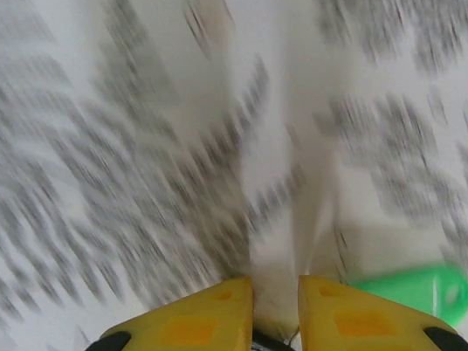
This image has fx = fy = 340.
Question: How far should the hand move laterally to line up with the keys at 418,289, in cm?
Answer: 4.2 centimetres to the right.

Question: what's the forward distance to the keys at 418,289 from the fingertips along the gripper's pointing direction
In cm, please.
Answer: ~0.5 centimetres.

